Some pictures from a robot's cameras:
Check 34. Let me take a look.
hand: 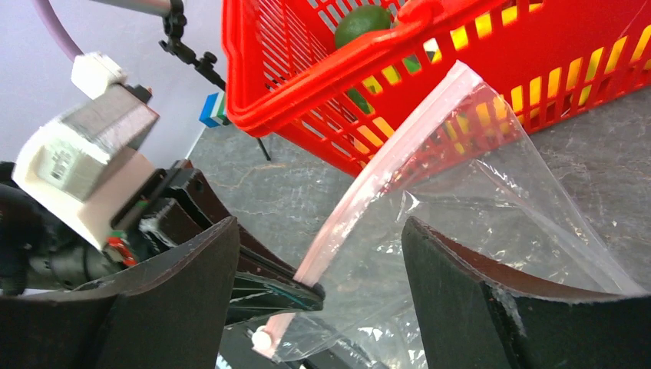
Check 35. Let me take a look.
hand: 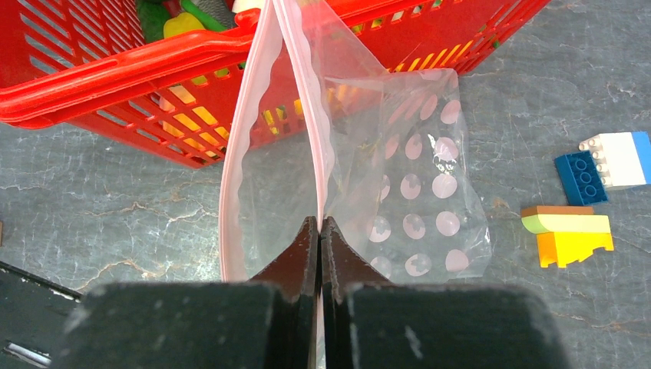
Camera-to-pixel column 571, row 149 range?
~41.6 centimetres
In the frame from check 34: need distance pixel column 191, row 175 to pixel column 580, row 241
~33.2 centimetres
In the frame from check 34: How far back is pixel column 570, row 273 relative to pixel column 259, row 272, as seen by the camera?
~9.0 centimetres
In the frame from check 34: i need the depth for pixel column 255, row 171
~58.2 centimetres
